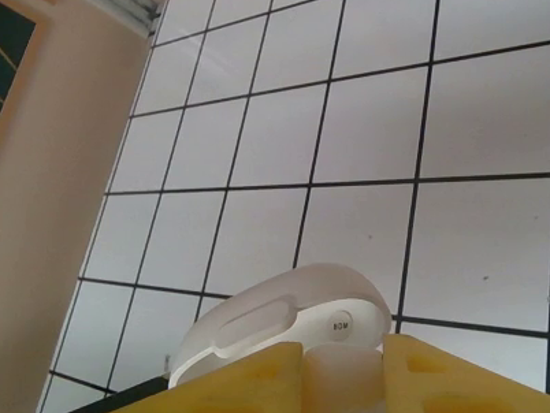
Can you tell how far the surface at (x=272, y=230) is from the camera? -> 470 millimetres
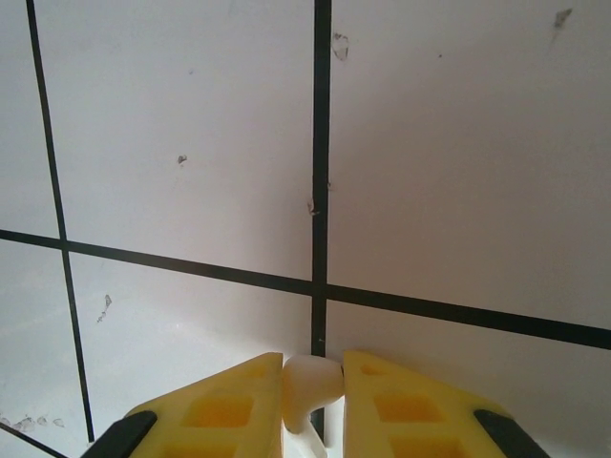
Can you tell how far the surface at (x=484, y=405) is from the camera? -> 65 millimetres
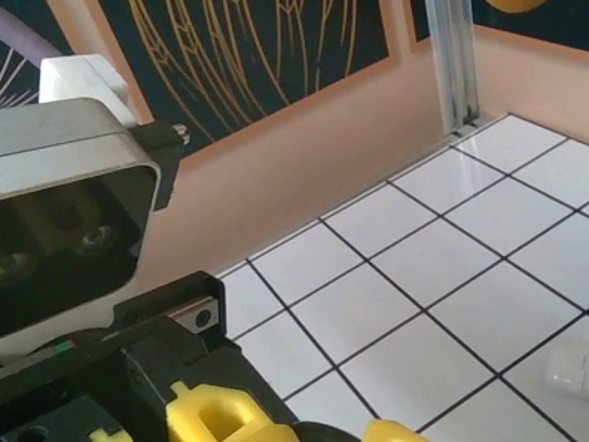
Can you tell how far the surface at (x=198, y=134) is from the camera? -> 684 millimetres
